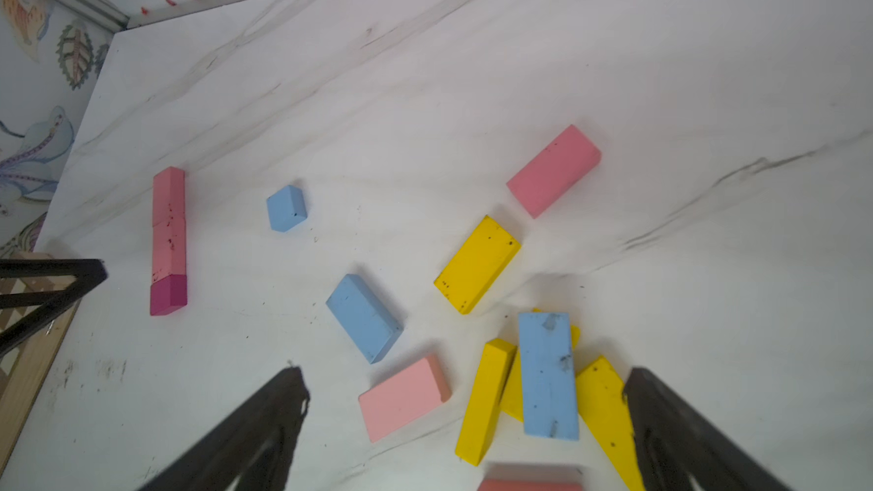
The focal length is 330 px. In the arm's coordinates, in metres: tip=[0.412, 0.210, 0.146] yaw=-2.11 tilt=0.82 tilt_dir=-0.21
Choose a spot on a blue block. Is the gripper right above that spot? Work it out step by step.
Blue block: pixel (546, 375)
Spot straight below the gripper: (523, 352)
Gap right in the image ≈ 0.013 m
Gap up in the image ≈ -0.011 m
Image right, in the arm's axes = (cos(yaw), sin(yaw)) = (cos(-2.11), sin(-2.11)) = (-0.513, -0.858)
Image up, in the arm's axes = (-sin(yaw), cos(yaw)) = (0.858, -0.513)
Move = gap right * image right + gap up * image up = 0.013 * (-0.513, -0.858) + (-0.011) * (0.858, -0.513) = (-0.016, -0.006) m
New position = tip + move = (0.412, 0.210) + (-0.016, -0.006) = (0.396, 0.204) m
Length of the move = sqrt((-0.016)^2 + (-0.006)^2) = 0.017 m
Lined up (within 0.02 m)? 0.017 < 0.02, so yes
